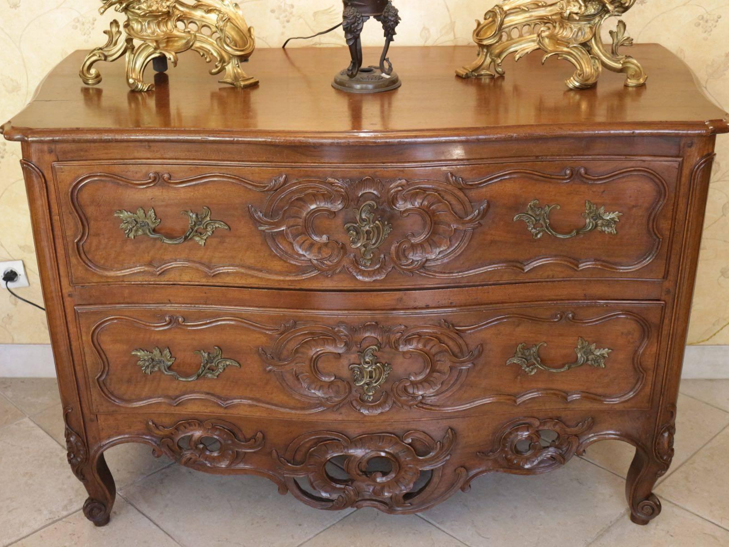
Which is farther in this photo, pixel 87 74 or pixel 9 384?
pixel 9 384

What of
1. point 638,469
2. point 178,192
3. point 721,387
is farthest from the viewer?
point 721,387

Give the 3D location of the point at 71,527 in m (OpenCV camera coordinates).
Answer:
(-0.68, 0.59, 1.81)

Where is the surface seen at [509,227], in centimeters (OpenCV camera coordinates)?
(27, -9, 146)

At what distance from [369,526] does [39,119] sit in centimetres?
113

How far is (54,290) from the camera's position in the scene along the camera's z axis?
5.01 feet

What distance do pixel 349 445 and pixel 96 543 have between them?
2.09ft

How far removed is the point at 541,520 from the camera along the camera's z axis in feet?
5.96

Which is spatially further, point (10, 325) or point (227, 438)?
point (10, 325)

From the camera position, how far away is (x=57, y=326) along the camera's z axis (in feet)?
5.10

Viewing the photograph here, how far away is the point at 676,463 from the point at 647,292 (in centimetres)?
69

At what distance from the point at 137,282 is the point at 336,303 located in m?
0.39

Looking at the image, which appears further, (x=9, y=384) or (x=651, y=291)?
(x=9, y=384)

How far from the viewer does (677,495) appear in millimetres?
1886

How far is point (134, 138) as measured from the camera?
1.38m

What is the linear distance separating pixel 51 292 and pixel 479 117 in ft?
2.92

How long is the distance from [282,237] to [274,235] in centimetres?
2

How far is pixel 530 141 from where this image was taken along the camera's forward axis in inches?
54.5

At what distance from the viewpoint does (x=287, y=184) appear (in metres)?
1.41

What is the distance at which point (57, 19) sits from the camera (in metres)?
1.97

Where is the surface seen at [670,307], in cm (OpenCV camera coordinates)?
(60, 7, 154)

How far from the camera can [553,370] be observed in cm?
158

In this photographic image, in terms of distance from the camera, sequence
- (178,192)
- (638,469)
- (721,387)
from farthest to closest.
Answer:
(721,387) → (638,469) → (178,192)
